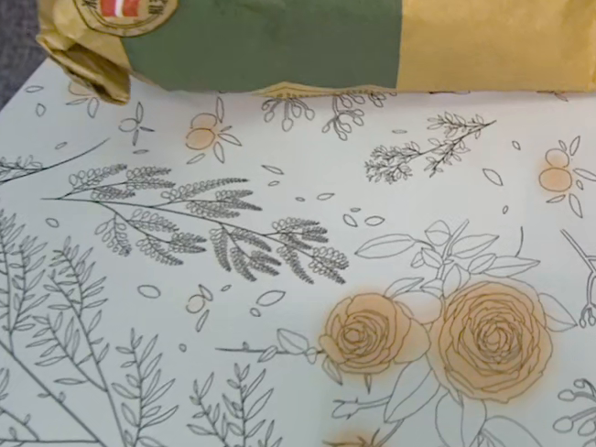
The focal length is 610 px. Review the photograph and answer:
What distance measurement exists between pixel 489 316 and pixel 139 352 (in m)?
0.11

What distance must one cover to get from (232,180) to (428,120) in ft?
0.25

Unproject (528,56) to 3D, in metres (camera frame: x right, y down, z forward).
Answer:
(0.087, -0.060, 0.220)

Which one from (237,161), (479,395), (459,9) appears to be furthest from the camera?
(237,161)

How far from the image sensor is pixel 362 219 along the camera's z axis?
22.6 cm

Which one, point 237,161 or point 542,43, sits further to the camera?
point 237,161

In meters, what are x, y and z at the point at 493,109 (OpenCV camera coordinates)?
(0.078, -0.043, 0.240)

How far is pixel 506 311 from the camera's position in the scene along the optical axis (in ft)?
0.64

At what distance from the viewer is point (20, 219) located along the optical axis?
0.845 ft

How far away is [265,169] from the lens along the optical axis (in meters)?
0.25

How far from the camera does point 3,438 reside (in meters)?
0.22

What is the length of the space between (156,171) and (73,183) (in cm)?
2.8

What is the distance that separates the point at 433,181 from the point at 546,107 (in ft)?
0.19

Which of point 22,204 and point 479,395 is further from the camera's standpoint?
point 22,204

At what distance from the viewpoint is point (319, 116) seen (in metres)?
0.26

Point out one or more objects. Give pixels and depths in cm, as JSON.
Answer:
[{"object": "counter", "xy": [568, 248], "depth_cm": 20.1}]

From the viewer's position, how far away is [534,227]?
0.682ft

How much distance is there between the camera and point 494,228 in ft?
0.69
